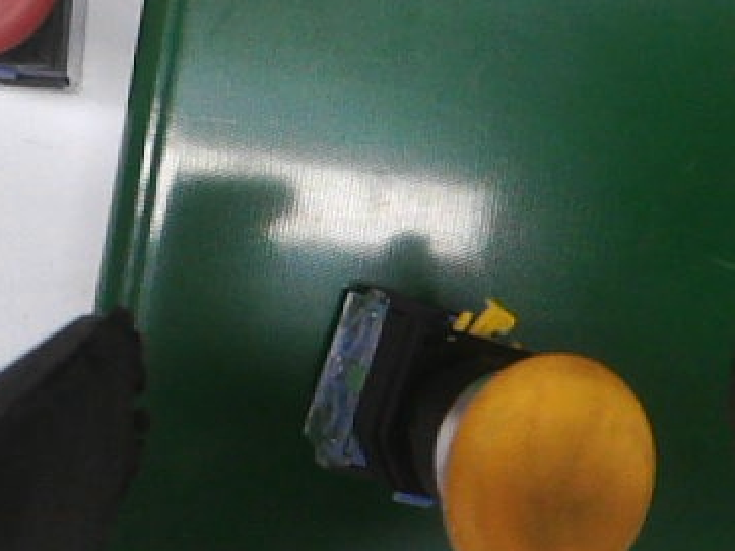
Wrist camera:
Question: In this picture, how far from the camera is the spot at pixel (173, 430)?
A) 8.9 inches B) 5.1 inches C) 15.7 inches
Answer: A)

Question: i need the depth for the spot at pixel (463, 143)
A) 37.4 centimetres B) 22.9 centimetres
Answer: B)

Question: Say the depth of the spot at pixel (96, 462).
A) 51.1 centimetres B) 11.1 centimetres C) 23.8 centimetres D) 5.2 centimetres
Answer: B)

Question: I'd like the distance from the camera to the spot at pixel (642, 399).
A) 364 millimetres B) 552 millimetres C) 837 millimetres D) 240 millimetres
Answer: D)

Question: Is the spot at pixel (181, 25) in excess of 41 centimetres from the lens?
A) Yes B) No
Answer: B)

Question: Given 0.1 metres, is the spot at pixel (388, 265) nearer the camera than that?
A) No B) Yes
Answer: A)

